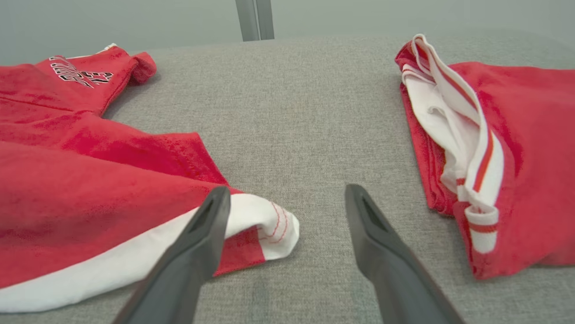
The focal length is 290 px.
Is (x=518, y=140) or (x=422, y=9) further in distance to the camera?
(x=422, y=9)

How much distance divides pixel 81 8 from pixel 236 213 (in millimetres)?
759

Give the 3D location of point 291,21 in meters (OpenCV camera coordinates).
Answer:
(0.009, -0.308, 0.644)

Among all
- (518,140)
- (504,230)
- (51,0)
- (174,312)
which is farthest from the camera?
(51,0)

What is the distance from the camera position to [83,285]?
13.5 cm

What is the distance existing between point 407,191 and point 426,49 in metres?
0.112

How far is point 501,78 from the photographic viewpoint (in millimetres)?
223

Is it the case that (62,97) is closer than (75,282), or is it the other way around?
(75,282)

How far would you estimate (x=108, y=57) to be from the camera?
13.09 inches

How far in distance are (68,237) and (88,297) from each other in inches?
1.24

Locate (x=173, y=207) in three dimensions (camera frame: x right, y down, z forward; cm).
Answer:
(-5.6, 2.3, 13.9)

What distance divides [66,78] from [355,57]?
27.7cm

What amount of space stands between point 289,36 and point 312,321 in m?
0.643

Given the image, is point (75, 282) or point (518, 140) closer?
point (75, 282)

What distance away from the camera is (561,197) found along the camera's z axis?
5.46 inches

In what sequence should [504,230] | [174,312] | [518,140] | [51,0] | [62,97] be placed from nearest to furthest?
[174,312], [504,230], [518,140], [62,97], [51,0]

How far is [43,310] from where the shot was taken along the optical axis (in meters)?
0.136

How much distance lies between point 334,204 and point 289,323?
2.69 inches

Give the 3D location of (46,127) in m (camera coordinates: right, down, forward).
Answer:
(-0.173, -0.025, 0.198)

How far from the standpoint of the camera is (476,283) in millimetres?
136

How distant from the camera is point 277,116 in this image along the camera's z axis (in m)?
0.232

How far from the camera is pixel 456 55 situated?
30.0cm

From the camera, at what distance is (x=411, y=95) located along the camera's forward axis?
21.4cm
